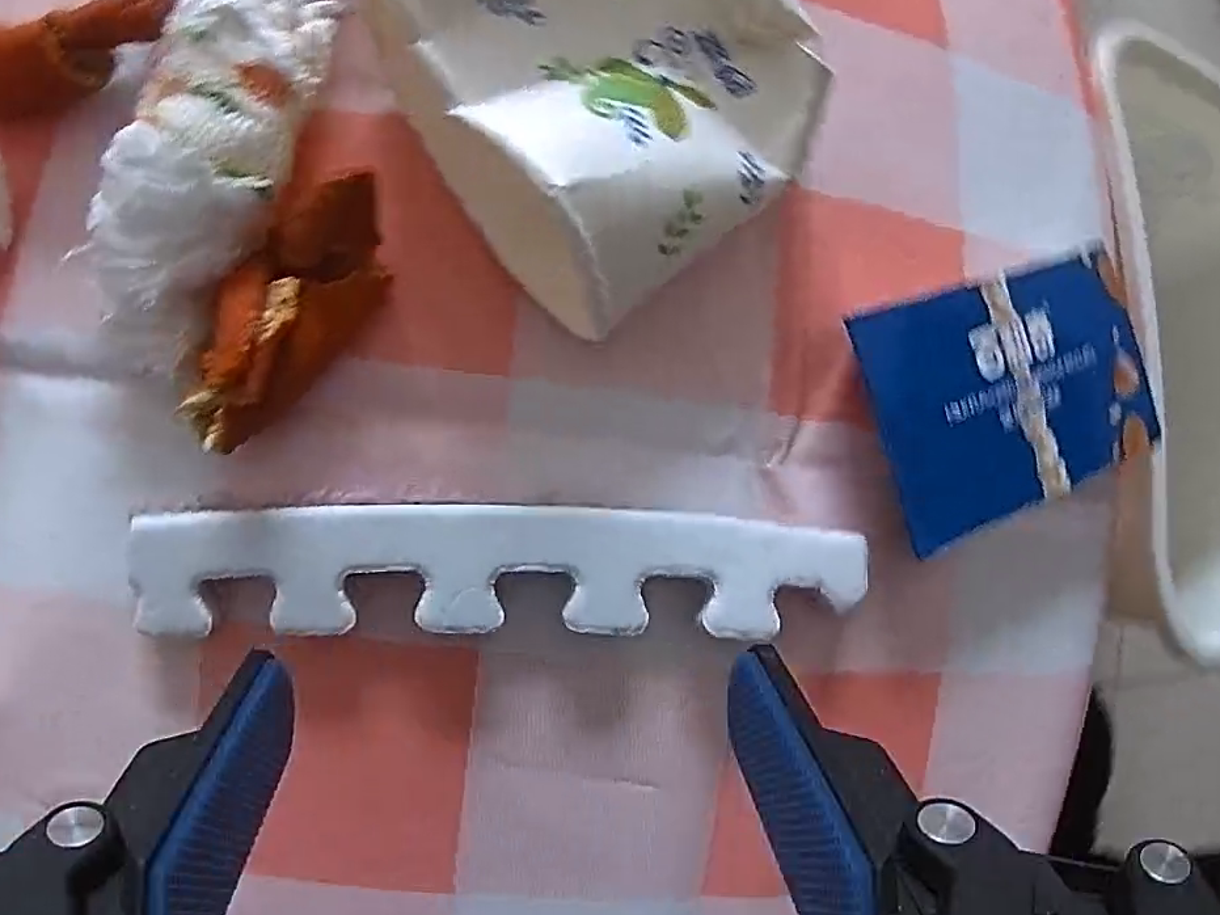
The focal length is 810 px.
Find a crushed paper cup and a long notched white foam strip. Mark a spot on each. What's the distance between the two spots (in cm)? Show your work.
Crushed paper cup: pixel (603, 64), depth ≈ 14.5 cm
Long notched white foam strip: pixel (304, 549), depth ≈ 15.2 cm
Difference in the image plane ≈ 11.1 cm
Depth difference = 15.2 − 14.5 = 0.7 cm
Distance = √(difference in the image plane² + depth difference²) = √(11.1² + 0.7²) = 11.1 cm
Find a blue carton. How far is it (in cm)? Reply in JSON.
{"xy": [1010, 391], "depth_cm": 15.7}
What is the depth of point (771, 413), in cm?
17.0
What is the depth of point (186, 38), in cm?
12.9
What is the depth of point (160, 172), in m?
0.129
